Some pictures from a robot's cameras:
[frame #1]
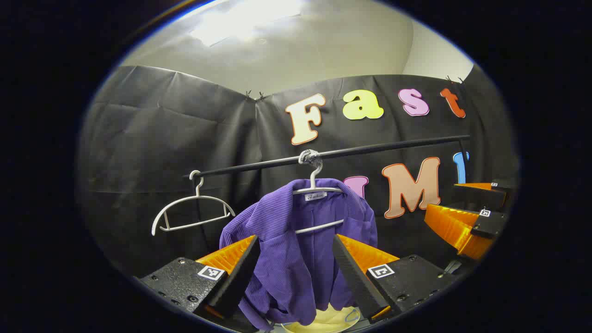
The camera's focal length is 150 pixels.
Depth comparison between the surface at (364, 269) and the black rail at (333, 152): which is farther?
black rail at (333, 152)

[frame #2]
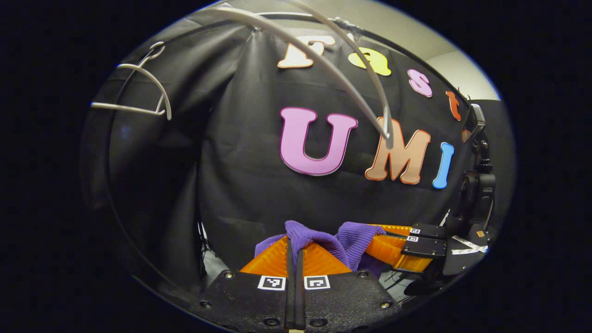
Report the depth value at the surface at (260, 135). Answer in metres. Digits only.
0.556

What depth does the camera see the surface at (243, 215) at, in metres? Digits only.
0.560

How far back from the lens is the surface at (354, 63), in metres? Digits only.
0.481

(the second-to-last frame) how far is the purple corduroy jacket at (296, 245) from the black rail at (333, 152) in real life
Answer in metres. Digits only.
0.215

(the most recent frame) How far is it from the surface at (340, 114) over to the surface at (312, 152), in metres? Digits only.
0.206

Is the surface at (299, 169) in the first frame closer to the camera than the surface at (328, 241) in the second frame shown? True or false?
False.

